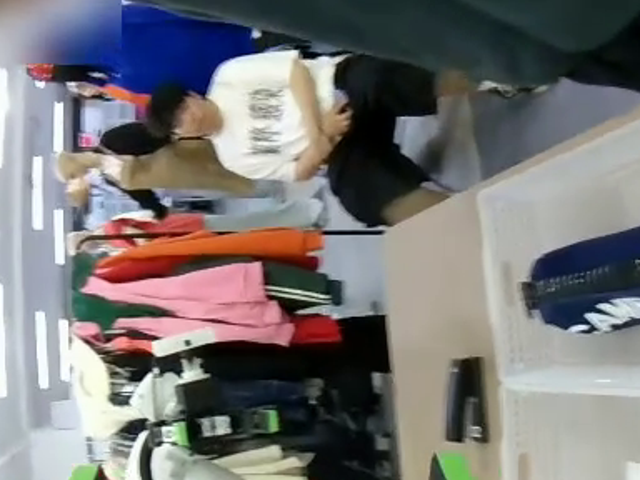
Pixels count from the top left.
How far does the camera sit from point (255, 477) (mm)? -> 1825 mm
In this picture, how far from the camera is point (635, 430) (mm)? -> 517 mm
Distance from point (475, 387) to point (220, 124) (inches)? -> 72.6 in
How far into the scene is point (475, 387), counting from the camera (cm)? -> 77.9 cm
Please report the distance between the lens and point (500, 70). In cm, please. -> 65.4 cm
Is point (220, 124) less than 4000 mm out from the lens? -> Yes
